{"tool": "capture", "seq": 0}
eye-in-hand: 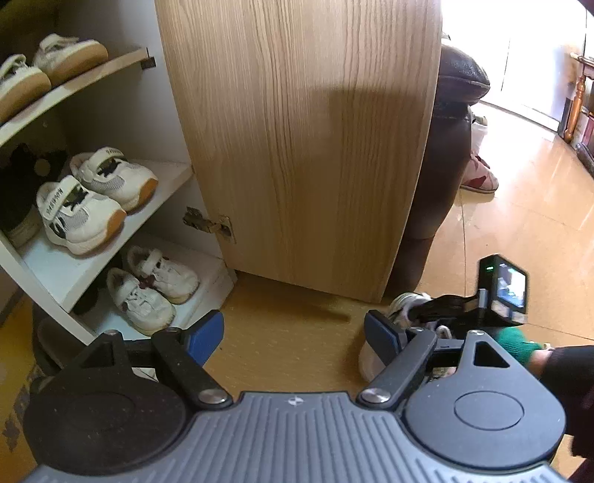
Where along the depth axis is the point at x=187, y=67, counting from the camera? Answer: Around 241 millimetres.
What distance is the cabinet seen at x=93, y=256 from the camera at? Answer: Around 244 millimetres.
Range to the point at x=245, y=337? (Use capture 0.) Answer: Around 493 millimetres.
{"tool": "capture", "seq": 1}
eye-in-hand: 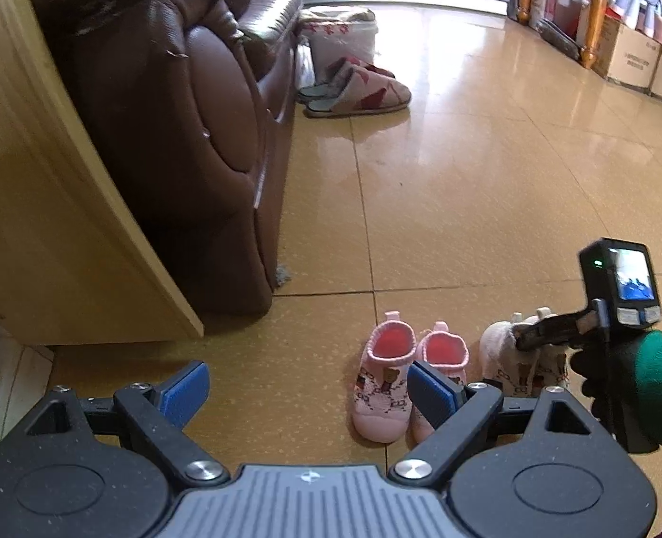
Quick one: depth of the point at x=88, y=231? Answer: Around 215 millimetres.
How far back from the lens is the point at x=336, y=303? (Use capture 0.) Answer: Around 537 millimetres.
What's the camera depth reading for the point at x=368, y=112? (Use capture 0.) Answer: Around 231 millimetres.
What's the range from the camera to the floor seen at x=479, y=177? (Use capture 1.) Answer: Around 613 millimetres.
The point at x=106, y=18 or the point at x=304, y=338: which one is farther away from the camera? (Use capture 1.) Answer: The point at x=304, y=338.
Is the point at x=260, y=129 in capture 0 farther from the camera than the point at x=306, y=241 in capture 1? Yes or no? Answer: No.
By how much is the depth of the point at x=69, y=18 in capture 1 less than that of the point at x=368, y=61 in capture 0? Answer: 67 millimetres.
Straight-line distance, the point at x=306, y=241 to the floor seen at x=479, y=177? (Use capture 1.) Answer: Around 351 millimetres.
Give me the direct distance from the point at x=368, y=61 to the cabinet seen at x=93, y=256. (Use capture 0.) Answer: Around 332 millimetres.
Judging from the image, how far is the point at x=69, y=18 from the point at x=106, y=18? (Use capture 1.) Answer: Around 26 millimetres.
